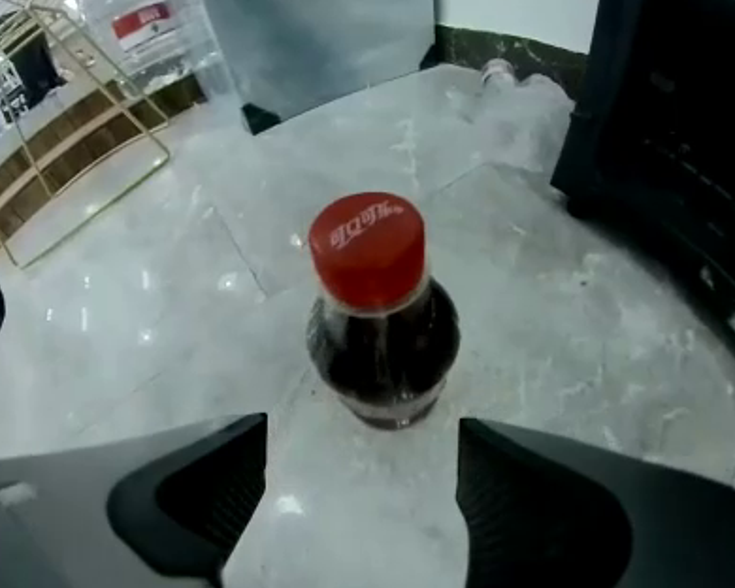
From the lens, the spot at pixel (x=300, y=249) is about 279 mm away.
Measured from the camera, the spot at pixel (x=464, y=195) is 293 mm away.
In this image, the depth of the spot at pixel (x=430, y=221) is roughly 277 mm.
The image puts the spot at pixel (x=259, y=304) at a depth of 250 mm.
